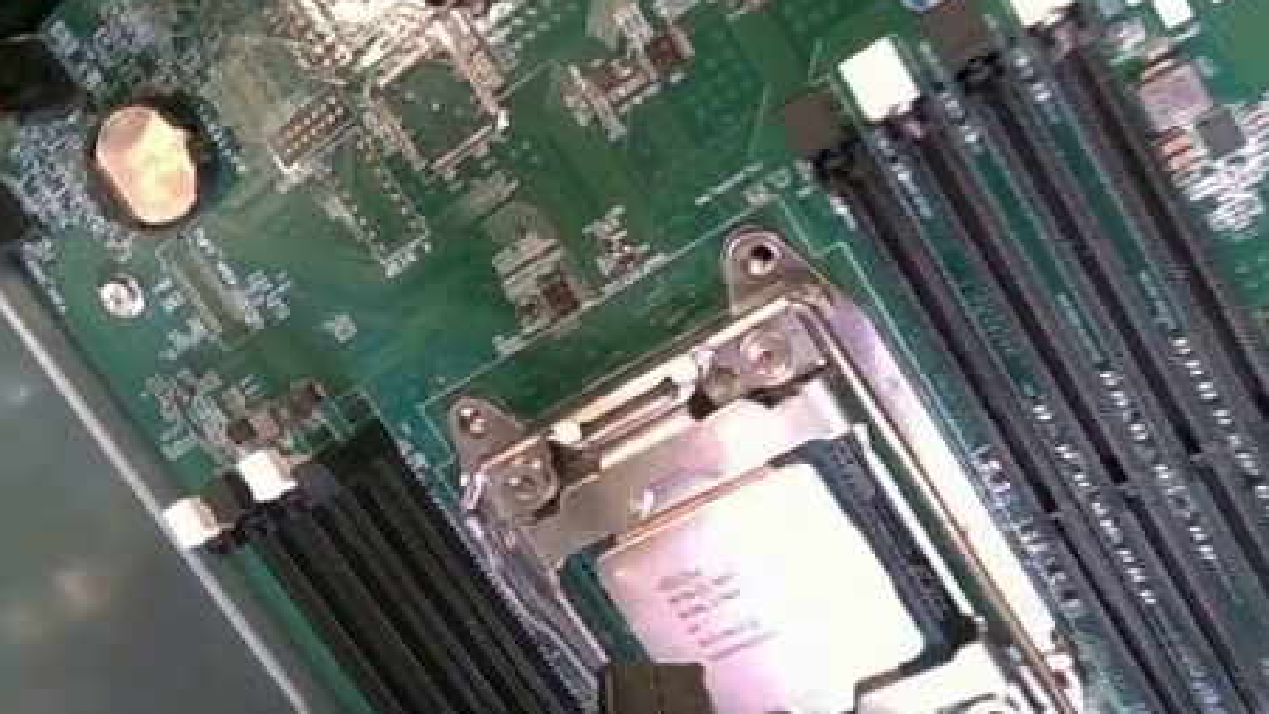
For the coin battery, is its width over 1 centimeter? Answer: Yes.
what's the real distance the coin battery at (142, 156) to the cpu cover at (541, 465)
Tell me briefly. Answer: They're about 8.4 centimeters apart.
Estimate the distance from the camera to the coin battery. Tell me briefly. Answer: The camera is 18.3 centimeters from the coin battery.
